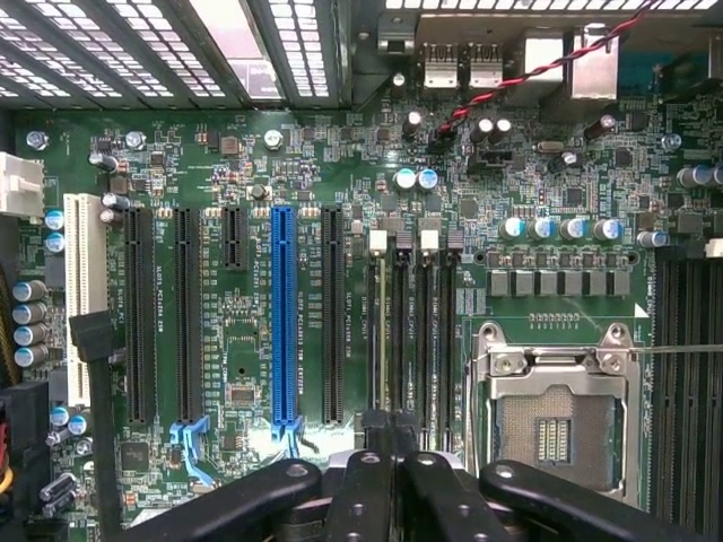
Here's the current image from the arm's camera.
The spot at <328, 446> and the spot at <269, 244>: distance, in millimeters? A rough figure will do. Around 90 millimetres.
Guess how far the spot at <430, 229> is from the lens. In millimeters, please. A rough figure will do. Estimated at 184 millimetres.
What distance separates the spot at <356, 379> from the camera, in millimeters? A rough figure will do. The camera is 191 millimetres from the spot at <356, 379>.
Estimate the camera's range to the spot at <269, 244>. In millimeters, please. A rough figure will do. Somewhere near 189 millimetres.
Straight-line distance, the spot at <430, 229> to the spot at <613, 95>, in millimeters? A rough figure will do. Roughly 82 millimetres in a straight line.
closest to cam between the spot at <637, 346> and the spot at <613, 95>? The spot at <613, 95>, by the look of it.
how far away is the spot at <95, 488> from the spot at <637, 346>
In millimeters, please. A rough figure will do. ~239 millimetres
